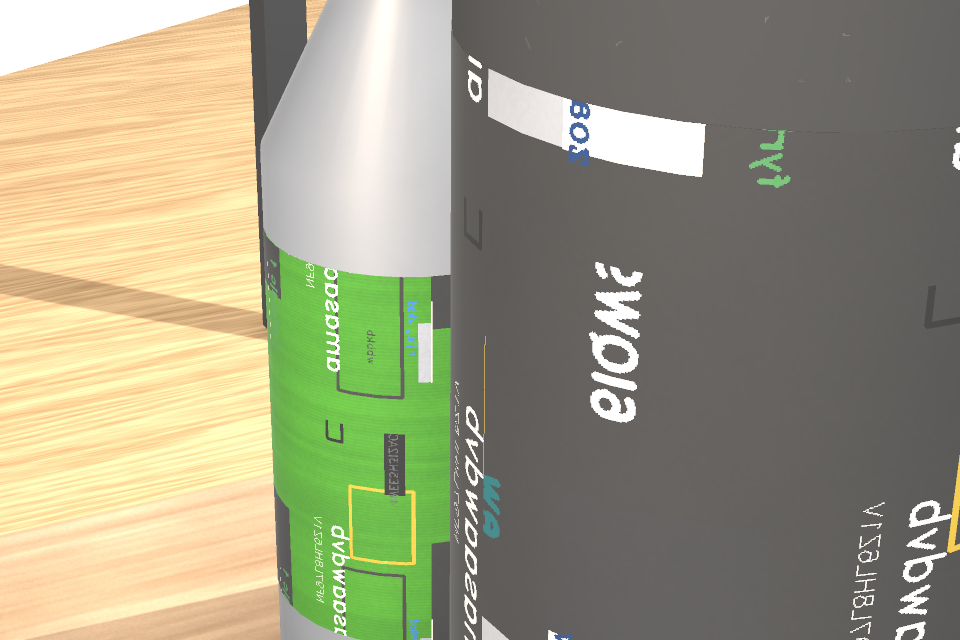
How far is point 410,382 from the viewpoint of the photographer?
13.33 inches

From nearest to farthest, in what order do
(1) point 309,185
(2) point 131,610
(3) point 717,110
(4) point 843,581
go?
1. (3) point 717,110
2. (4) point 843,581
3. (1) point 309,185
4. (2) point 131,610

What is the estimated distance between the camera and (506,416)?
0.247 m

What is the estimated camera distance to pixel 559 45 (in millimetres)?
219

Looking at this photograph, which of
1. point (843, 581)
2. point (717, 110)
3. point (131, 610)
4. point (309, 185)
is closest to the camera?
point (717, 110)

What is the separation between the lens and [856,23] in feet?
0.673

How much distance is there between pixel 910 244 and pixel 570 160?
41 mm

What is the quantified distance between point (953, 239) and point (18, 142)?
327.1 cm

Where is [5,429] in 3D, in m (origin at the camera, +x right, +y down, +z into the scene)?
(-0.598, 0.138, 2.350)

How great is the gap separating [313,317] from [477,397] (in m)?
0.092

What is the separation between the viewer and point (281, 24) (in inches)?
95.11

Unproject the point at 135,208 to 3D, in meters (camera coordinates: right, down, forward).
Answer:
(-0.565, -0.183, 3.057)

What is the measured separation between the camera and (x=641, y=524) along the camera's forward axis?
0.237 metres

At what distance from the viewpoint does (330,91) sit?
1.077 feet

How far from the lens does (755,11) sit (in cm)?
20.6

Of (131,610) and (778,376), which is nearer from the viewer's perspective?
(778,376)

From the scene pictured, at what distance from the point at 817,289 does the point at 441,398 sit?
0.434ft

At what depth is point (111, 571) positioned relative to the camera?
413mm

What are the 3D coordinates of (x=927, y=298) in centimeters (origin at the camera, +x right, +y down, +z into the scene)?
(5.3, -0.3, 22.1)

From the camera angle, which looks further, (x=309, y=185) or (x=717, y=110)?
(x=309, y=185)

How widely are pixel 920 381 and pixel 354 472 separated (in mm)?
146

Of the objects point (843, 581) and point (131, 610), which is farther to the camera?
point (131, 610)
